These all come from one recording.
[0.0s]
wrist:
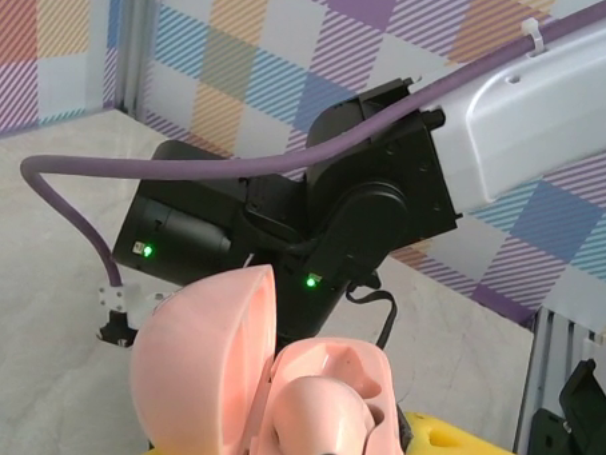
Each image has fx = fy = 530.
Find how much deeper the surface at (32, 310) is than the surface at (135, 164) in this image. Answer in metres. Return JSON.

{"estimate_m": 0.25}

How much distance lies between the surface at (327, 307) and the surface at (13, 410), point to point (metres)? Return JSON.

{"estimate_m": 0.27}

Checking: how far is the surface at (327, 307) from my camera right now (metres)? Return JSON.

{"estimate_m": 0.28}

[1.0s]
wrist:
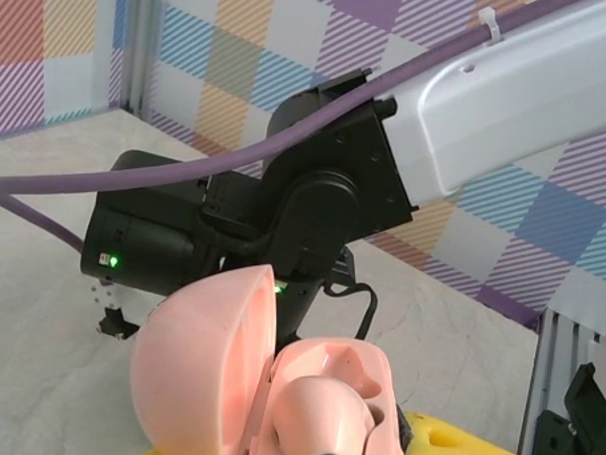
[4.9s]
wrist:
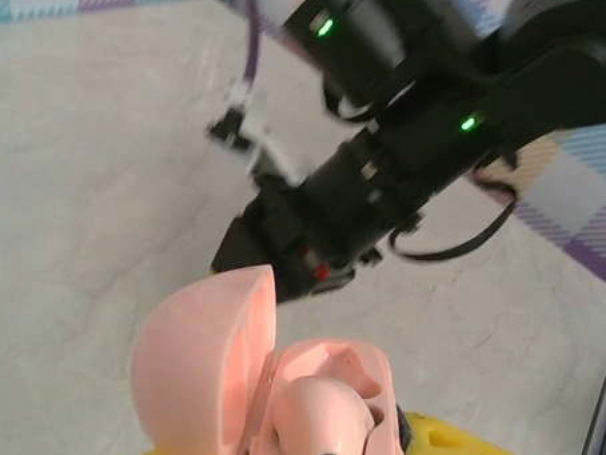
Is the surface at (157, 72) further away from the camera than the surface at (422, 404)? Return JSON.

{"estimate": true}

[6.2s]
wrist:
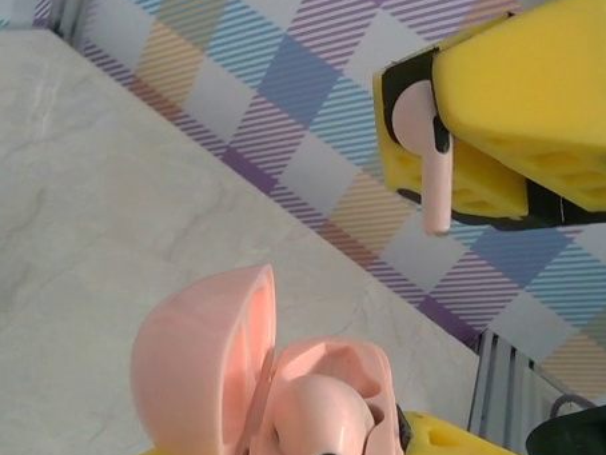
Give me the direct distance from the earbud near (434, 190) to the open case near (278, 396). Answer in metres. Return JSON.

{"estimate_m": 0.06}

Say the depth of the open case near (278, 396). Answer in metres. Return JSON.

{"estimate_m": 0.07}

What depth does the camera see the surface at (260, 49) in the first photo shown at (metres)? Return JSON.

{"estimate_m": 0.78}

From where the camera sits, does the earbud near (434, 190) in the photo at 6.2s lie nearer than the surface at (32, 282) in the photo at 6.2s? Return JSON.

{"estimate": true}

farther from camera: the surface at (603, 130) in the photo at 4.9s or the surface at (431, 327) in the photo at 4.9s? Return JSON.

{"estimate": "surface at (603, 130) in the photo at 4.9s"}

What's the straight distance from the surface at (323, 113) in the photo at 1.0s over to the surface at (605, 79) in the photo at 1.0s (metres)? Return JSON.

{"estimate_m": 0.12}

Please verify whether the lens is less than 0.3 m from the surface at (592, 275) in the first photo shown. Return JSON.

{"estimate": false}

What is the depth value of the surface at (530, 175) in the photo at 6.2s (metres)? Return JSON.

{"estimate_m": 0.12}

